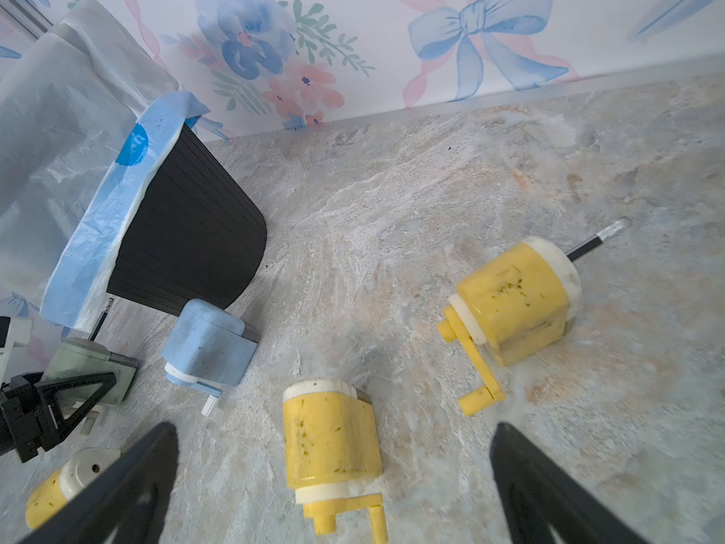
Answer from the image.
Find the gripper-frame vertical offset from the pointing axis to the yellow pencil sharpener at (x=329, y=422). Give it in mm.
Shift 102mm down.
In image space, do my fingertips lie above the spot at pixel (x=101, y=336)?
No.
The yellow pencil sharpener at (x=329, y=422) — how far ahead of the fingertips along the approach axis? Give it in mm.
Close to 85mm.
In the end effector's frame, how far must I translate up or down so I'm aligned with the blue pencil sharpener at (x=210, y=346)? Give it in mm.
The gripper should go 129mm down.
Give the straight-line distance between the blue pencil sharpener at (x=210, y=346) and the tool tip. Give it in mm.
Roughly 259mm.
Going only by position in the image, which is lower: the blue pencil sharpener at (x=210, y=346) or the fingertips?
The fingertips are lower in the image.
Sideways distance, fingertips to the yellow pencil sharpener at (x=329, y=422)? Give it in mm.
8mm to the left, more or less.
